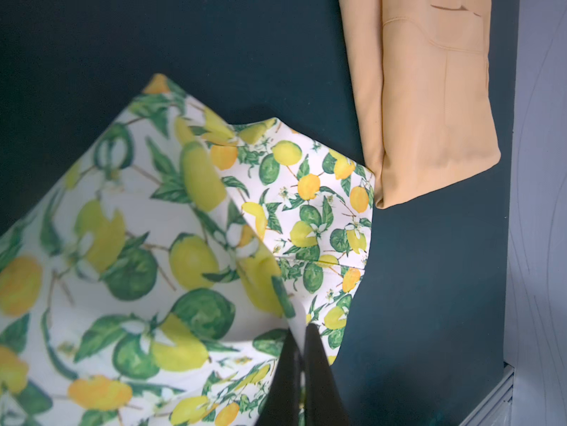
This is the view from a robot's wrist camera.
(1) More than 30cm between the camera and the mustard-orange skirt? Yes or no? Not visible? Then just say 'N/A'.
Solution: No.
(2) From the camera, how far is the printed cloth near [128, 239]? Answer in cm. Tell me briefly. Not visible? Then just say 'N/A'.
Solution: Depth: 11.3cm.
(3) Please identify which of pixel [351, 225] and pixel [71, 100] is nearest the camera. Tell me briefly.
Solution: It's pixel [71, 100].
